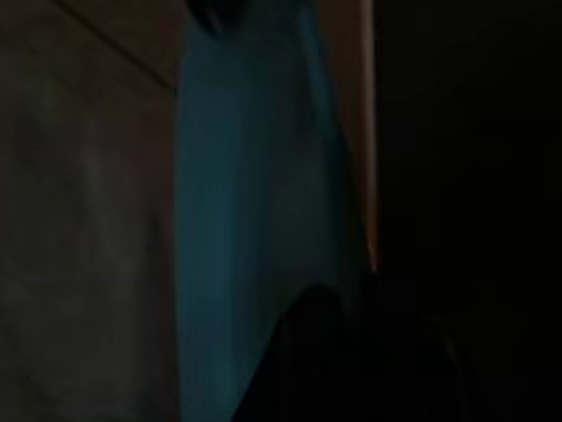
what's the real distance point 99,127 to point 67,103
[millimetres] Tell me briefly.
22 mm
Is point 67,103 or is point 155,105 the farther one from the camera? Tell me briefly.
Point 155,105, by depth.
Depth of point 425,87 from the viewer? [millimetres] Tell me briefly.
874 mm from the camera.
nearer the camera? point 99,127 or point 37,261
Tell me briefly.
Point 37,261, it seems.
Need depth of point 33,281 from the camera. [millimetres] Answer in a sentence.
The depth is 286 mm.
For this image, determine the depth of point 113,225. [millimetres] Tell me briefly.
339 mm.
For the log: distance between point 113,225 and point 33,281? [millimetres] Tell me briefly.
Roughly 60 mm.
